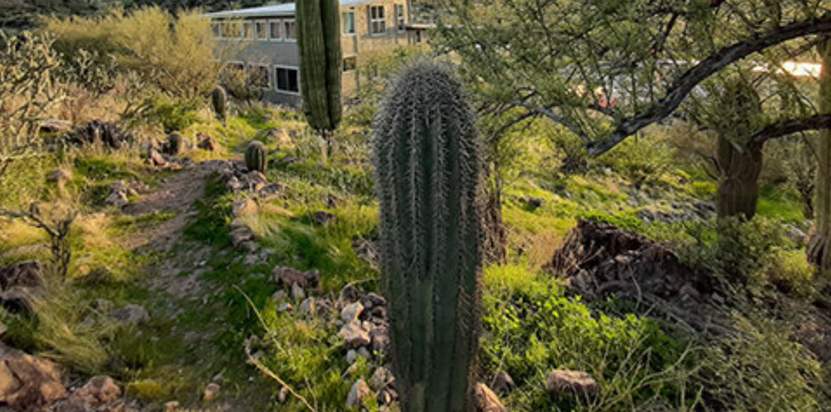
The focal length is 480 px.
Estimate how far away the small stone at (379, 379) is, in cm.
290.6
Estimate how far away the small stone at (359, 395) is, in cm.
274.2
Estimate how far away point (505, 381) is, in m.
2.957
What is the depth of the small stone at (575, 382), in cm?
273.4
